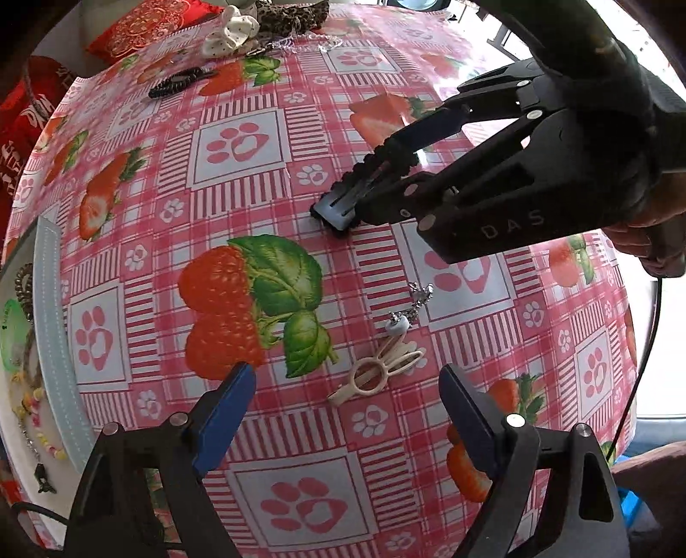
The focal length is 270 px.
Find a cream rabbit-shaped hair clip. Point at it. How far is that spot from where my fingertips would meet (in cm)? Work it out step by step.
Where the fingertips would meet: pixel (345, 362), depth: about 13.1 cm
Cream rabbit-shaped hair clip: pixel (396, 357), depth: about 13.6 cm
Ahead = object depth - fingertip depth = 13.6 - 13.1 = 0.5 cm
Right of the fingertips: about 2.7 cm
Down from the fingertips: about -0.1 cm
Total distance = sqrt(ahead^2 + right^2 + down^2) = sqrt(0.5^2 + 2.7^2 + (-0.1)^2) = 2.7 cm
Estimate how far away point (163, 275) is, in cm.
13.5
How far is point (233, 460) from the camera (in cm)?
11.6
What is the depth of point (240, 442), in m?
0.119
